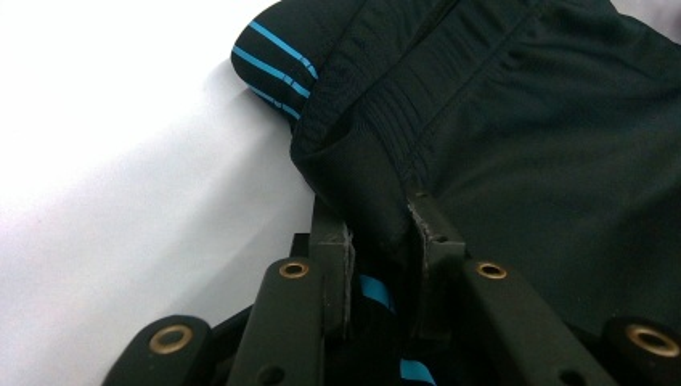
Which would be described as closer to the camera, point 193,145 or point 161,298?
point 161,298

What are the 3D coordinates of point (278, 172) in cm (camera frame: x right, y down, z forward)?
(-2.2, -0.7, 12.2)

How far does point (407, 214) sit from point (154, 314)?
7.3cm

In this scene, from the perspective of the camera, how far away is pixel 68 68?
0.394 ft

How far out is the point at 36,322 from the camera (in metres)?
0.088

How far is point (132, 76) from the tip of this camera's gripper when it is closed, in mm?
98

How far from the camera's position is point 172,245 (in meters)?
0.104

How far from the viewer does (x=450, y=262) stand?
2.95 inches

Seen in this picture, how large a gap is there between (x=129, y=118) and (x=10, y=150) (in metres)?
0.033

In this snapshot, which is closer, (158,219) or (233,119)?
(158,219)

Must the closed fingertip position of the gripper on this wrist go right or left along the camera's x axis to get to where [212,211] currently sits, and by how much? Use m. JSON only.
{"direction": "left", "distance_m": 0.050}

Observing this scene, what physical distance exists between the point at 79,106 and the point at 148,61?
1.13 inches

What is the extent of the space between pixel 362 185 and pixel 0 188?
0.341 feet

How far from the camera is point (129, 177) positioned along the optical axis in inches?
4.29

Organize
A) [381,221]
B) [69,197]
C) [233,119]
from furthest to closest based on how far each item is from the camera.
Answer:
1. [233,119]
2. [69,197]
3. [381,221]

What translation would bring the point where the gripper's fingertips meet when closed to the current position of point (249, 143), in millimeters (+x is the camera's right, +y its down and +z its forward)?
(-42, -25, 10)

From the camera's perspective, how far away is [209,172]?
0.116 metres

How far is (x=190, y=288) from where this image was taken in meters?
0.100

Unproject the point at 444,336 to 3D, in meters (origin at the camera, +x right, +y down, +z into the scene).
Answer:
(0.023, 0.032, 0.076)

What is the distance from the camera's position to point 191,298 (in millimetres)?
99

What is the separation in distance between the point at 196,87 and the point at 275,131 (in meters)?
0.033

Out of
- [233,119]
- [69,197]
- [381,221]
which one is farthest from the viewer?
[233,119]

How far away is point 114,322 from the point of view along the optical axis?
0.092 meters

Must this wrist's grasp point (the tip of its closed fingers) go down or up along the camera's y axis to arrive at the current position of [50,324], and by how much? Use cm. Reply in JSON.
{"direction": "down", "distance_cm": 2.6}

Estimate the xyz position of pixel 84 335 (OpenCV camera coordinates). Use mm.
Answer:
(-66, 37, 89)

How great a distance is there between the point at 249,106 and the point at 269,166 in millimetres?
26
